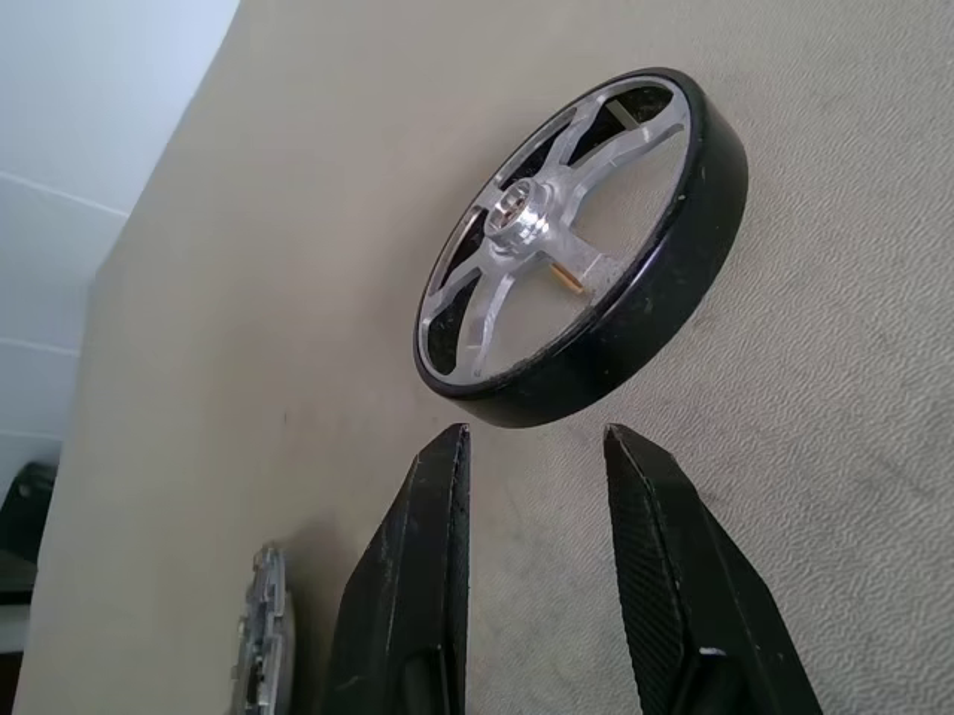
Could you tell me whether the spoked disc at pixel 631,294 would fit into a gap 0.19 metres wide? yes
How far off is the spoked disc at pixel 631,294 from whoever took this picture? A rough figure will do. It's 11 centimetres away.
